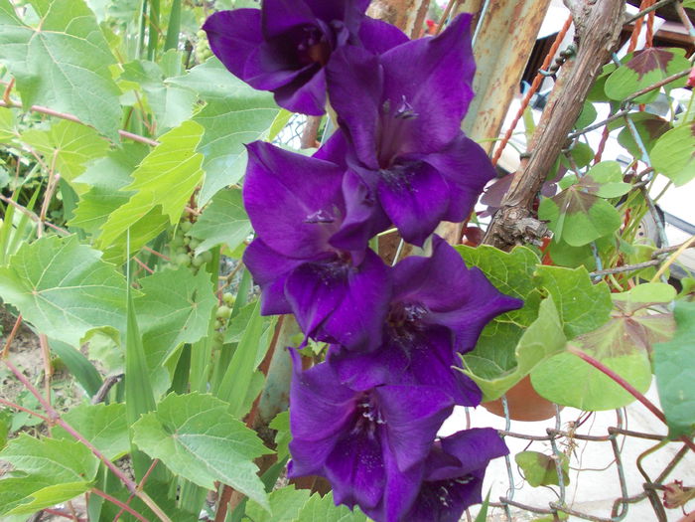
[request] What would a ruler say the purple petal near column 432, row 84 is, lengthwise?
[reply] Approximately 0.066 m
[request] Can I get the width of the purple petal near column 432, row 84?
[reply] Approximately 0.041 m
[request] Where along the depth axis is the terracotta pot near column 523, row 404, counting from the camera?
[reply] Approximately 0.641 m
